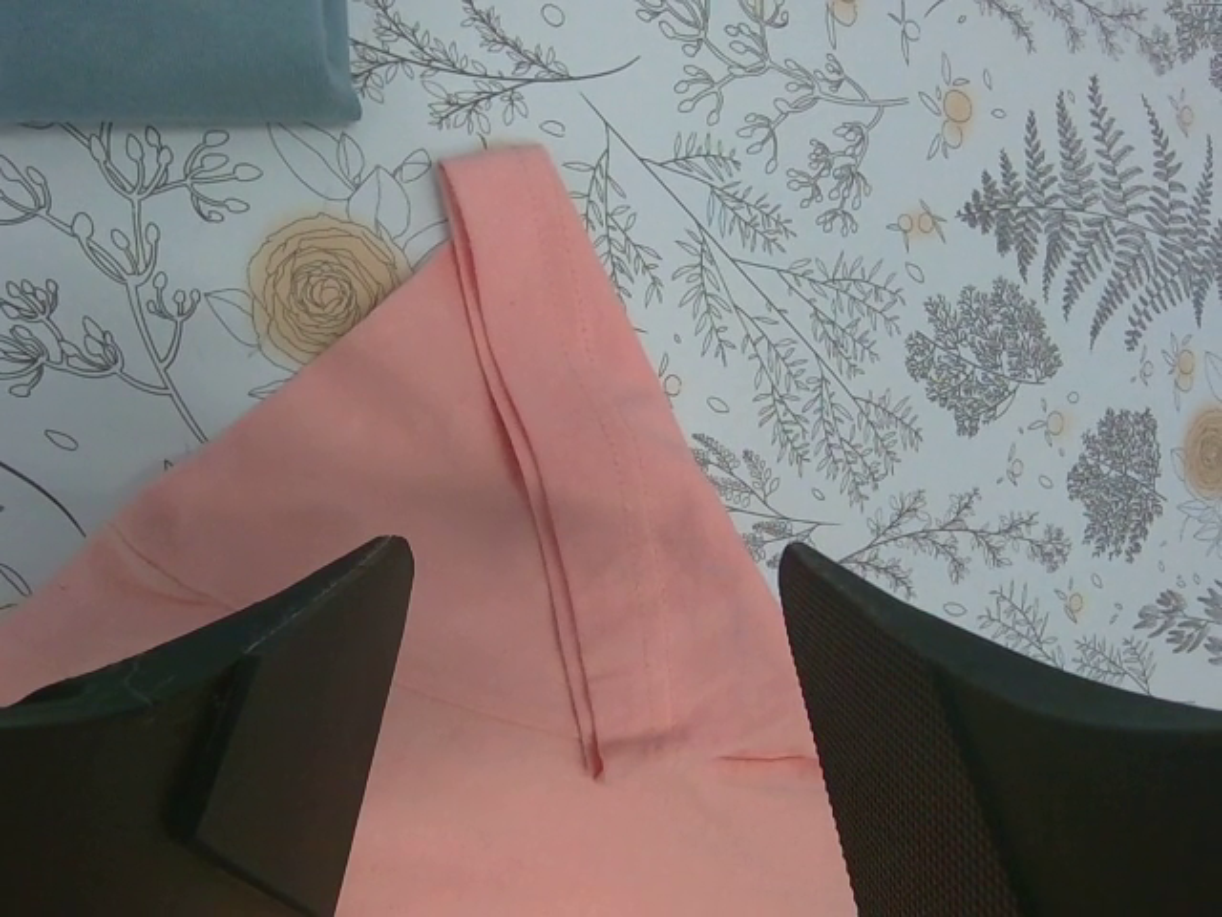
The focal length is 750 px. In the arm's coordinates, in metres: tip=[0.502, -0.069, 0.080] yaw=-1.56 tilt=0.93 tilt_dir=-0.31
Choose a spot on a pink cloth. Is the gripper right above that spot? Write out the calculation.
Pink cloth: at (596, 749)
Going straight down, the gripper lands at: (504, 528)
Error right in the image ≈ 0.028 m
Error up in the image ≈ -0.066 m
Image right, in the arm's axes = (cos(yaw), sin(yaw)) = (cos(-1.56), sin(-1.56)) = (0.011, -1.000)
Image up, in the arm's axes = (-sin(yaw), cos(yaw)) = (1.000, 0.011)
Move = error right × image right + error up × image up = 0.028 × (0.011, -1.000) + (-0.066) × (1.000, 0.011) = (-0.066, -0.029) m
Target = tip + move = (0.502, -0.069) + (-0.066, -0.029) = (0.436, -0.098) m
Distance to move = √((-0.066)² + (-0.029)²) = 0.072 m
Lined up (within 0.02 m)? 0.072 ≥ 0.02, so no
